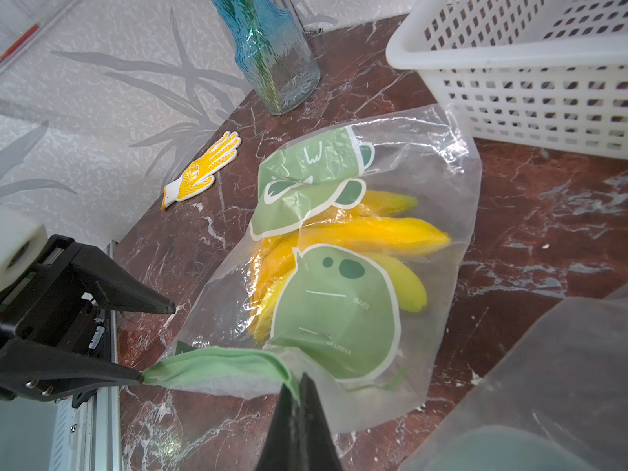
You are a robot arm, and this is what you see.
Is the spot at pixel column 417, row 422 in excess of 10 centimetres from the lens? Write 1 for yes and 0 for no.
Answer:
1
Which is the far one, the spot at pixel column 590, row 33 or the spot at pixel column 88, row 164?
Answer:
The spot at pixel column 88, row 164
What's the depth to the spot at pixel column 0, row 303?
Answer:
~16.0 centimetres
